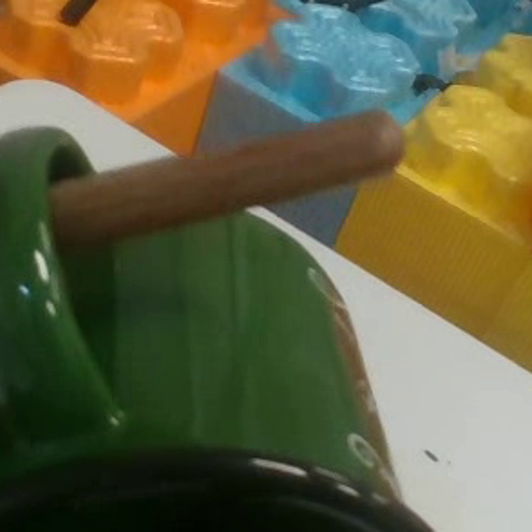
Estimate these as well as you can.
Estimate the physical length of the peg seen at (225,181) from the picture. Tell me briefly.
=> Approximately 0.046 meters.
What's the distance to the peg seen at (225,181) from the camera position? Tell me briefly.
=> It's 0.139 meters away.
